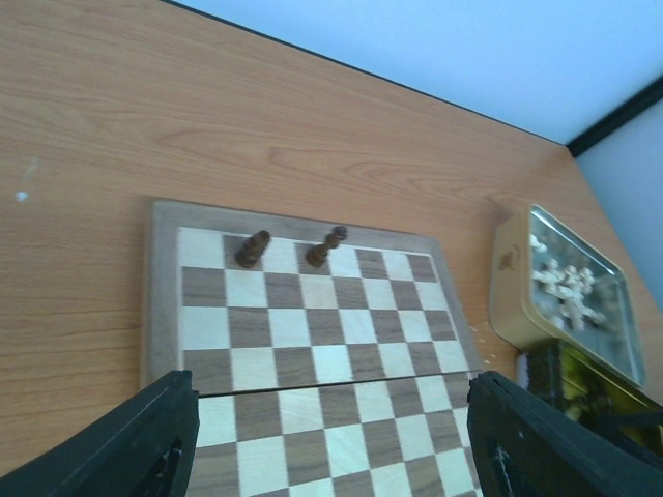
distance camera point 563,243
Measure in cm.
Approximately 55.7 cm

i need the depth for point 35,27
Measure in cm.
Approximately 35.2 cm

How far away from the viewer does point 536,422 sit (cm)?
Approximately 6.8 cm

